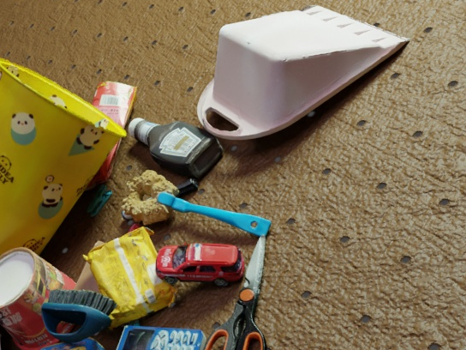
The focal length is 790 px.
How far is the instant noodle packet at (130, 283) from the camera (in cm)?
111.1
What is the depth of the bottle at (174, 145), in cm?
126.7
